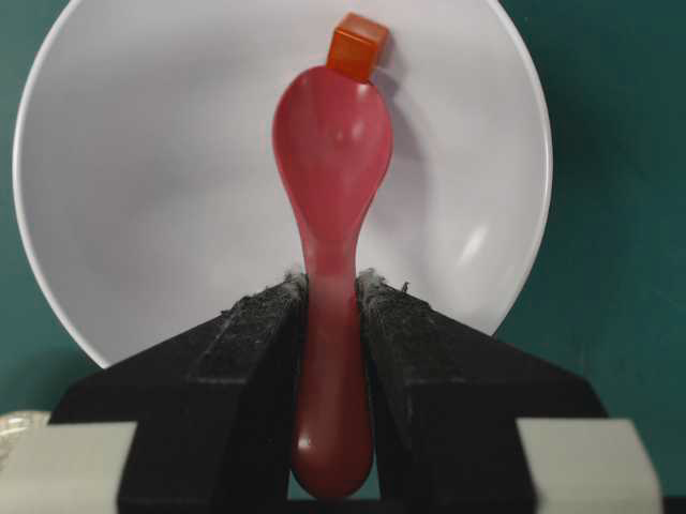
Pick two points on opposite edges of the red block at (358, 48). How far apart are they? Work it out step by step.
Physical size ≈ 1.6 cm
Edge pixels: (333, 37), (380, 59)
Apparent size = √((380 − 333)² + (59 − 37)²) = 52 px
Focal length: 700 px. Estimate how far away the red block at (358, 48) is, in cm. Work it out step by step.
Distance = focal length × physical size ÷ apparent size = 700 × 1.6 ÷ 52 = 21.5 cm
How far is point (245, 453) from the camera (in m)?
0.088
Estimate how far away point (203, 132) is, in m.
0.246
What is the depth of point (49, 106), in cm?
20.7
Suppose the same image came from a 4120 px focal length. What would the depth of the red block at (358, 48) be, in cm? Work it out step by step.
Distance = focal length × physical size ÷ apparent size = 4120 × 1.6 ÷ 52 = 126.8 cm
